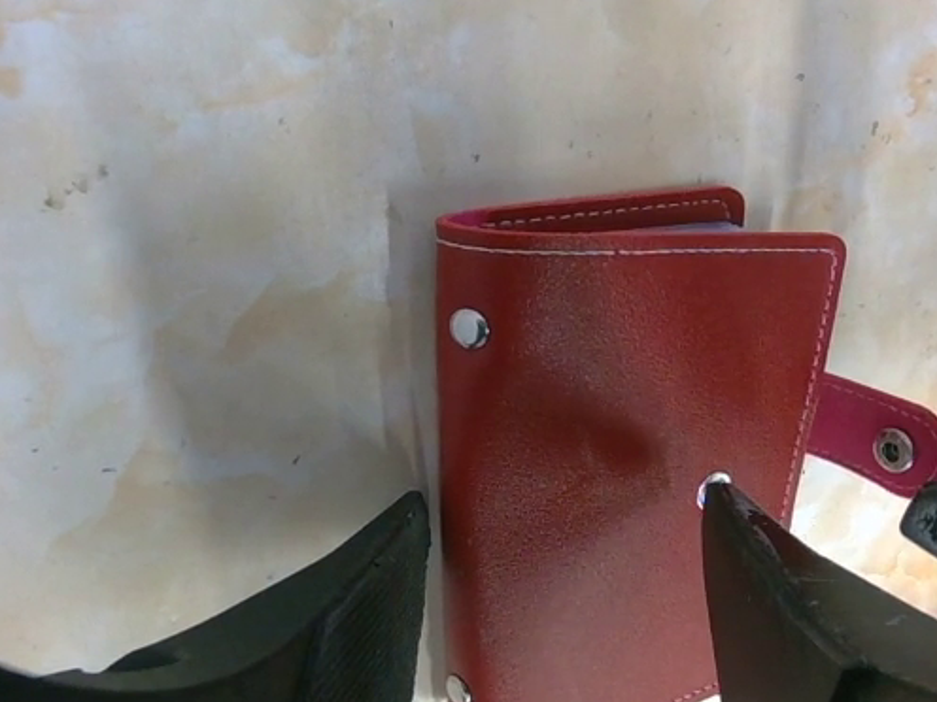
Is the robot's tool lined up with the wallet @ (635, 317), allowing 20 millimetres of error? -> No
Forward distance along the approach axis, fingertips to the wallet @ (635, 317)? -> Looks like 1.9 centimetres.
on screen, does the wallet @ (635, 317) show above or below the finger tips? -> In the 2D image, the wallet @ (635, 317) is above the finger tips.
